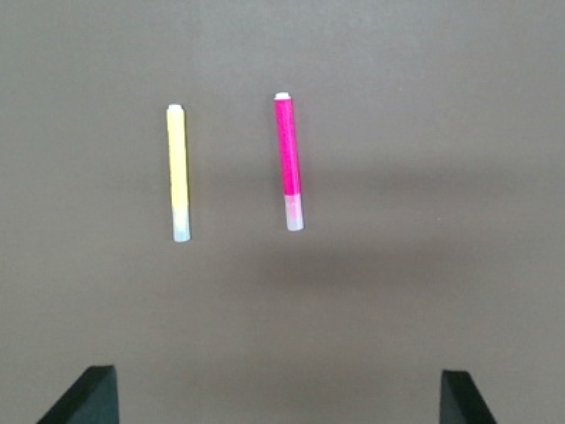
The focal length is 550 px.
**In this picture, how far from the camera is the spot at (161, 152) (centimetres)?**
53.7 cm

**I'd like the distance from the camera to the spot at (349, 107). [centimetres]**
51.5 cm

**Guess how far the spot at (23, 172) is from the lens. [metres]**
0.551 m

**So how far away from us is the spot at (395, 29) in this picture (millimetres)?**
496 mm

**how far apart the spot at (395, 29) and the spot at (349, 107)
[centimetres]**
8.3 cm

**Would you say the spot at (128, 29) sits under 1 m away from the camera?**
Yes

